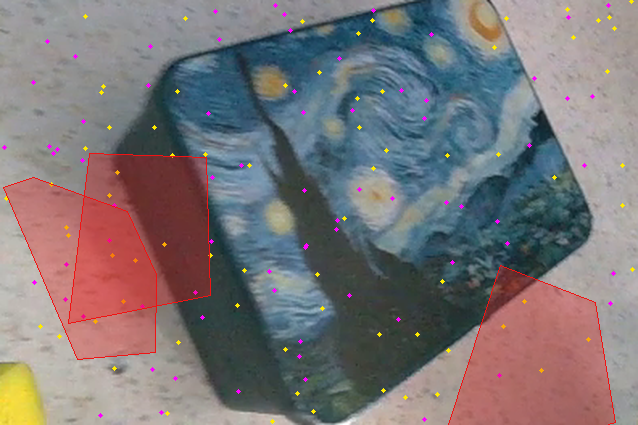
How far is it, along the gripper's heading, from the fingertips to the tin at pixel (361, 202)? Close to 127 mm.
